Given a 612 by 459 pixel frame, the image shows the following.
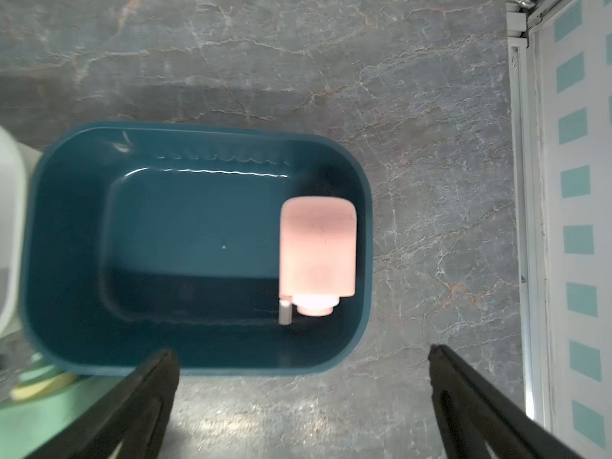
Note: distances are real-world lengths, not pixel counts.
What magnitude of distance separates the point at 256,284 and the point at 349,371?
122mm

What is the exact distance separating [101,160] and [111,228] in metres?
0.060

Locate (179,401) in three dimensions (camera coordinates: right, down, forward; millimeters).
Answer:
(-118, 150, 241)

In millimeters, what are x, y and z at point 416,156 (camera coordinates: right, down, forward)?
(116, -72, 272)

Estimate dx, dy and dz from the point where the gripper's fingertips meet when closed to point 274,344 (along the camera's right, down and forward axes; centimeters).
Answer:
(-2.5, 4.2, 12.3)

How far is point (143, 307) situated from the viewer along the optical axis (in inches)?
9.36

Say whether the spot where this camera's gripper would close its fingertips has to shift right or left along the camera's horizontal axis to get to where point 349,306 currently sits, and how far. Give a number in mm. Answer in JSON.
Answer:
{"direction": "right", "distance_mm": 37}

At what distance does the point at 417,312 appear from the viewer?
0.265m

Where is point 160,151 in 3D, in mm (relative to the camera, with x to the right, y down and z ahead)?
(-128, -64, 220)

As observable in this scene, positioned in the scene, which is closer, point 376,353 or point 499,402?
point 499,402

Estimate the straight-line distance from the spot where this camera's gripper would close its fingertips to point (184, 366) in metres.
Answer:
0.125

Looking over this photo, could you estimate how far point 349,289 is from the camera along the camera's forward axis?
0.177 m

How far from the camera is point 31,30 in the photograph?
0.243 metres

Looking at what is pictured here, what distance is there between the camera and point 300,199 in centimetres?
17.8

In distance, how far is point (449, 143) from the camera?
0.276 meters

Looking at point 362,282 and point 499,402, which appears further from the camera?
point 362,282

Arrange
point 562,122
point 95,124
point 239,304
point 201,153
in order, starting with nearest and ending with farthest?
point 95,124 < point 201,153 < point 239,304 < point 562,122

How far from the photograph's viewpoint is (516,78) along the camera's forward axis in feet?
0.999

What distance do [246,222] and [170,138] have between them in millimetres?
94

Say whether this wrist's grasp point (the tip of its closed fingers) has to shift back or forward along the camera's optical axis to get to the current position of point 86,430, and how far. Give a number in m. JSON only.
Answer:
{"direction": "back", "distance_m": 0.036}

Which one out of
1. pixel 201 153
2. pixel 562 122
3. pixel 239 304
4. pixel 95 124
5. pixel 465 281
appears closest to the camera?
pixel 95 124

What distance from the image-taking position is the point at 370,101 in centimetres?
27.1

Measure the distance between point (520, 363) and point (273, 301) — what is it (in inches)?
10.26

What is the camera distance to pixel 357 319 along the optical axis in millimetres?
196

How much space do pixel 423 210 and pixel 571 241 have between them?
17.8cm

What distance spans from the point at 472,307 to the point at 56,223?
0.379 meters

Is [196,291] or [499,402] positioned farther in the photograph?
[196,291]
